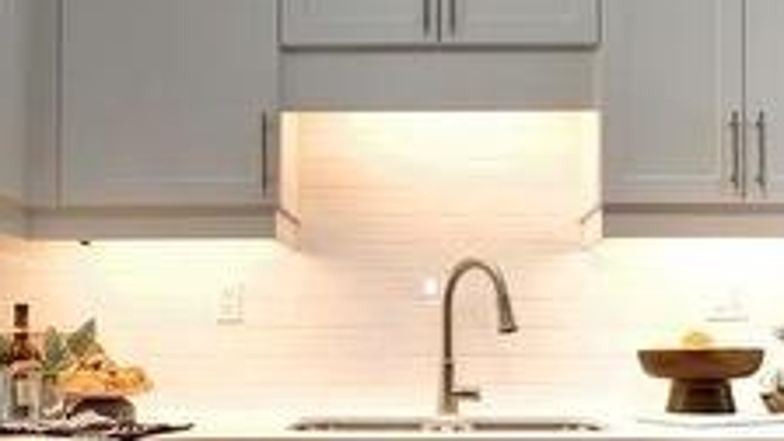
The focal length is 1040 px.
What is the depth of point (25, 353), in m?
2.354
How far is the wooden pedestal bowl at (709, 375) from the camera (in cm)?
252.1
